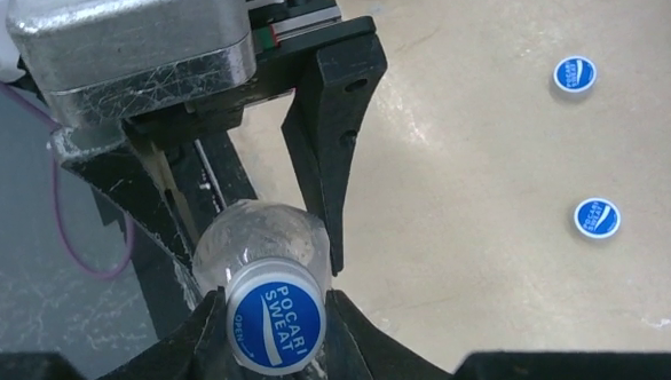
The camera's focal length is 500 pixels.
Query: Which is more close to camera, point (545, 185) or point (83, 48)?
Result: Point (83, 48)
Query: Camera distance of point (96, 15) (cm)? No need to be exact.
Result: 8 cm
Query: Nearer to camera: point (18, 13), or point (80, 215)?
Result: Point (18, 13)
